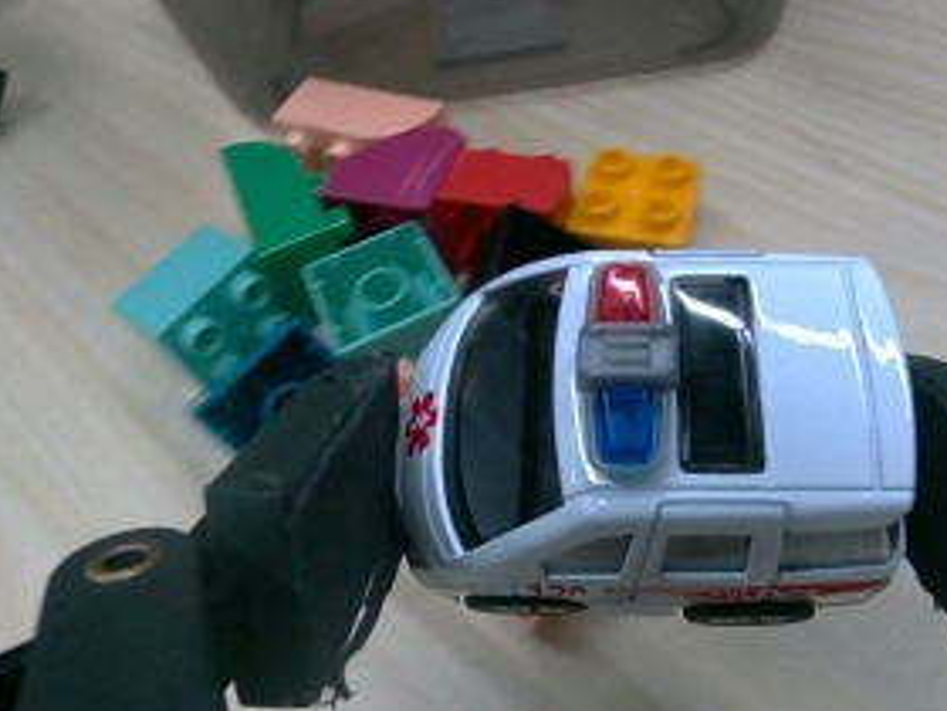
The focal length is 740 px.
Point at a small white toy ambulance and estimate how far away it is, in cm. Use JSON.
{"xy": [657, 441], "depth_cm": 7.5}
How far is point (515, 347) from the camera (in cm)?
8.7
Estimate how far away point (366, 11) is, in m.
0.221
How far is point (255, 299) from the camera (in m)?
0.189
